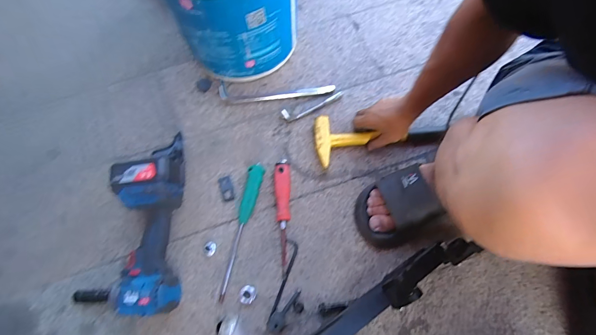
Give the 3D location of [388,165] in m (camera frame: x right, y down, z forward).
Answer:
(0.176, -0.003, 0.609)

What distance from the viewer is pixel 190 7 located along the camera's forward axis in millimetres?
512

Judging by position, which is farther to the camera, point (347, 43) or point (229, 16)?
point (347, 43)

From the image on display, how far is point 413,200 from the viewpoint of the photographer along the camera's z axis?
1.771ft

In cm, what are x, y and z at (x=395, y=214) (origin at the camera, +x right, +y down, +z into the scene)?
(16.8, 8.2, 54.1)

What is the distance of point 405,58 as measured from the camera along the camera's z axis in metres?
0.704

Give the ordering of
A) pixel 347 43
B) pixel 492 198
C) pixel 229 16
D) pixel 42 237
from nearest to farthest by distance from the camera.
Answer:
1. pixel 492 198
2. pixel 229 16
3. pixel 42 237
4. pixel 347 43

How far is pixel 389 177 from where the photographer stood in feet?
1.876

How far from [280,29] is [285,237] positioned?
398 mm

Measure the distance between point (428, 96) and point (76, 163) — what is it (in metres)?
0.682

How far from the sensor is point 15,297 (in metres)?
0.543

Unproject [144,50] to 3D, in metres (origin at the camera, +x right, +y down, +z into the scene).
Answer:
(-0.365, -0.278, 0.741)

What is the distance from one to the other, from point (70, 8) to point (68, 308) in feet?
2.387

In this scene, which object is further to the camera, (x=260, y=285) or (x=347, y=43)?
(x=347, y=43)

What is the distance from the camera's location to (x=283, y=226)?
1.827 feet

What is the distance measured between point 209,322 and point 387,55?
25.53 inches

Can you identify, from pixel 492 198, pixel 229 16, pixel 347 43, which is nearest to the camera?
pixel 492 198

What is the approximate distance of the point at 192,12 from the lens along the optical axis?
0.521 meters

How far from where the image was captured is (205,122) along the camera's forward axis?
0.665 meters

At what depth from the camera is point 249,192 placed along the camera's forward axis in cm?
59.3

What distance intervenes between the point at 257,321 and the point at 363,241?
227 mm

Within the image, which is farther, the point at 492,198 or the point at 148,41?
the point at 148,41

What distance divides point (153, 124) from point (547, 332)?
80.6 centimetres
